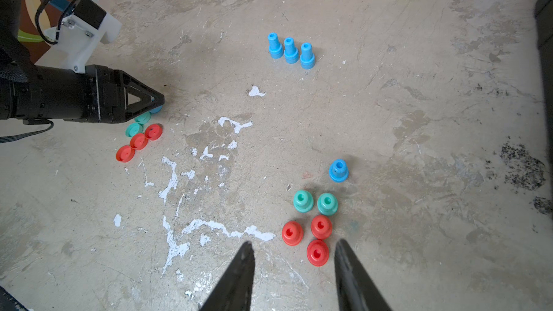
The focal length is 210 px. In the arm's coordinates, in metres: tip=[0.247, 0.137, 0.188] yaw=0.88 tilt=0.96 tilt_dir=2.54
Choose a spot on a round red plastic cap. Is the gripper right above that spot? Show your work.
Round red plastic cap: at (292, 232)
Going straight down, the gripper lands at: (311, 252)
Offset right in the image ≈ -0.020 m
Offset up in the image ≈ 0.018 m
Image right, in the arm's axes = (cos(yaw), sin(yaw)) = (cos(0.88), sin(0.88)) = (0.637, 0.771)
Image up, in the arm's axes = (-sin(yaw), cos(yaw)) = (-0.771, 0.637)
Move = offset right × image right + offset up × image up = -0.020 × (0.637, 0.771) + 0.018 × (-0.771, 0.637) = (-0.027, -0.004) m
New position = tip + move = (0.247, 0.137) + (-0.027, -0.004) = (0.220, 0.133) m
Length of the move = √((-0.027)² + (-0.004)²) = 0.027 m
Lined up (within 0.02 m)? 0.027 ≥ 0.02, so no
